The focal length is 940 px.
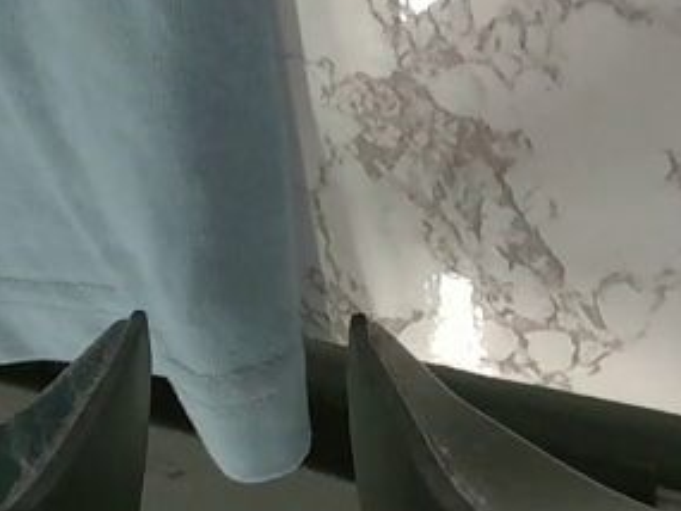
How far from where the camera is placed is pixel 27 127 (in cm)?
17.9

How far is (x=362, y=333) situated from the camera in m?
0.139

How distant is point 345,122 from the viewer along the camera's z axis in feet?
0.511

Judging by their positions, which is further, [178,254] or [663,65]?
[178,254]

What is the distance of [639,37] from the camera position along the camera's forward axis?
12.8 centimetres

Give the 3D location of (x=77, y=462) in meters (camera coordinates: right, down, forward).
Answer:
(-0.025, 0.020, 0.089)

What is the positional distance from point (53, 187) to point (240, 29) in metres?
0.062

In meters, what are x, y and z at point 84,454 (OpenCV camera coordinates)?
(-0.025, 0.020, 0.091)

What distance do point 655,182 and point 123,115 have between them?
0.086 metres

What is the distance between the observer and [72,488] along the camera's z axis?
8.6 centimetres

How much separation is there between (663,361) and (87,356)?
9.2 cm

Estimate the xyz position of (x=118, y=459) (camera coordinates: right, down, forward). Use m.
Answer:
(-0.027, 0.024, 0.111)

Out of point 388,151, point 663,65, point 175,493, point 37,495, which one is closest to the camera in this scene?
point 37,495

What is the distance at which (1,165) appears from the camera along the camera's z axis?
191 millimetres

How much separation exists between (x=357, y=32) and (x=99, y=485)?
8.1cm

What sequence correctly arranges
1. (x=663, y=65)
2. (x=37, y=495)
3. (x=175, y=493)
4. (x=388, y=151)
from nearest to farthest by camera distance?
(x=37, y=495), (x=663, y=65), (x=388, y=151), (x=175, y=493)

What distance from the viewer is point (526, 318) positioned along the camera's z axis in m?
0.164

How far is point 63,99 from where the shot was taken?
6.53 inches

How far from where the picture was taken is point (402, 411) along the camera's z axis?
0.343ft

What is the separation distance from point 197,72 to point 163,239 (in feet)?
0.109

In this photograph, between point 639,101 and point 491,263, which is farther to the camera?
point 491,263

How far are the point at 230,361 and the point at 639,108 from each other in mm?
87

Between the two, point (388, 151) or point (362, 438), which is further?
point (388, 151)
